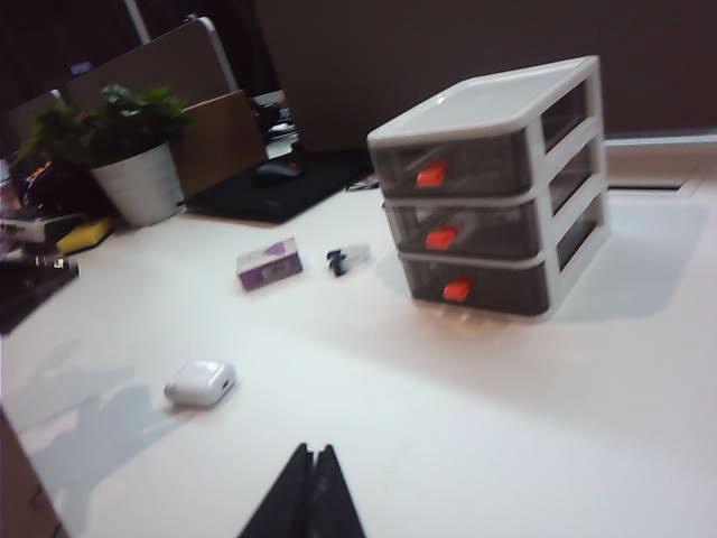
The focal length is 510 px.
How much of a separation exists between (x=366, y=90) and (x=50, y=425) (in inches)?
27.41

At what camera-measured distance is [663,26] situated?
21.73 inches

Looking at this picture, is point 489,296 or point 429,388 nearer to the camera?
point 429,388

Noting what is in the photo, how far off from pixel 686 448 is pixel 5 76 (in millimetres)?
3370

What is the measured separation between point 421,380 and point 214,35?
1070 mm

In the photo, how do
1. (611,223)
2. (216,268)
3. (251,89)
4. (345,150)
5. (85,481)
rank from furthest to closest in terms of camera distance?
(251,89) > (345,150) > (216,268) > (611,223) > (85,481)

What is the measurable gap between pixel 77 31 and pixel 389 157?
10.082 ft

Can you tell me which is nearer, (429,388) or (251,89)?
(429,388)

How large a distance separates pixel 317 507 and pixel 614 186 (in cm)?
57.1

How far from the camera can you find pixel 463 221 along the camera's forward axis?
37.7 centimetres

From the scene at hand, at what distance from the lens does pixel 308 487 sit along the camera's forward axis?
0.299ft

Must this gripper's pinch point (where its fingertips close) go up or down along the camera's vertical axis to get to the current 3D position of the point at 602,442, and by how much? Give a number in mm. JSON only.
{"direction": "down", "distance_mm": 58}

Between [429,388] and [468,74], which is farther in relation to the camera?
[468,74]

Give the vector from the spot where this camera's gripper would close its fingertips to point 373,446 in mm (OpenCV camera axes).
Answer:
(15, 77, 228)

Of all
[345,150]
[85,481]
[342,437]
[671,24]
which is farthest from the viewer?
[345,150]

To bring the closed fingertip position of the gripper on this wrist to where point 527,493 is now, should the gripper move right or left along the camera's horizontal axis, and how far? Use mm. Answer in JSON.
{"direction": "right", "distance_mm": 93}

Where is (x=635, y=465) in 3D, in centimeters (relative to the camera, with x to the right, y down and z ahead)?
(13.9, 10.2, 26.2)

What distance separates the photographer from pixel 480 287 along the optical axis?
40.3cm

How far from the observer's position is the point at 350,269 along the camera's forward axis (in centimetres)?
57.0

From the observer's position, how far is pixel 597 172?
43.7 centimetres

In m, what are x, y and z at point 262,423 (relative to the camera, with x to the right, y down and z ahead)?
(-0.075, 0.115, 0.376)

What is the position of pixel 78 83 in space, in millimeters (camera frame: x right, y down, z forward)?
(-1029, -661, 1842)

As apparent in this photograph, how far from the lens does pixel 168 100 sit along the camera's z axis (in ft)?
3.347

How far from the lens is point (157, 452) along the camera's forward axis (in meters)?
0.381

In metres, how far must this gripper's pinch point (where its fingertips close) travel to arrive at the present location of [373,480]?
0.224

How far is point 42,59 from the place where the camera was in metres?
2.727

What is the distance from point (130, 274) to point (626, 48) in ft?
2.395
